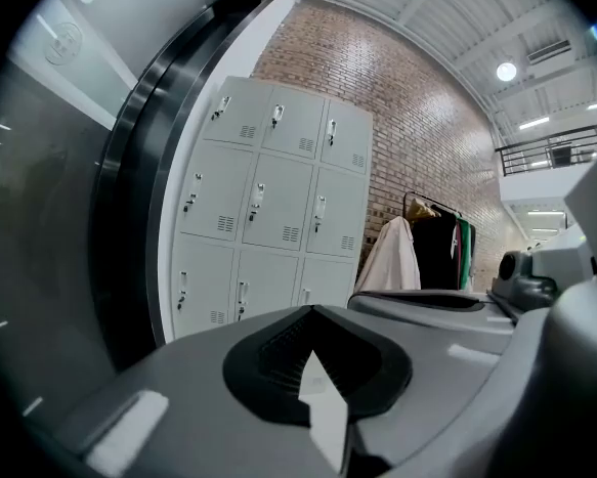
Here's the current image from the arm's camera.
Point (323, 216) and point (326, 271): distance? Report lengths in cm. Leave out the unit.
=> 26.6
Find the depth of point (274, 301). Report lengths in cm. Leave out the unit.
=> 69.1
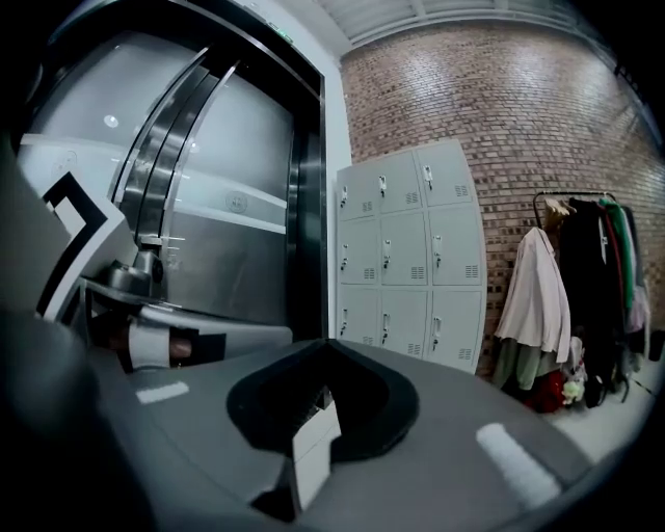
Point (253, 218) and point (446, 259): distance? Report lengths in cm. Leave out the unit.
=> 109.4
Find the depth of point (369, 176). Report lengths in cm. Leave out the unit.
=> 99.8
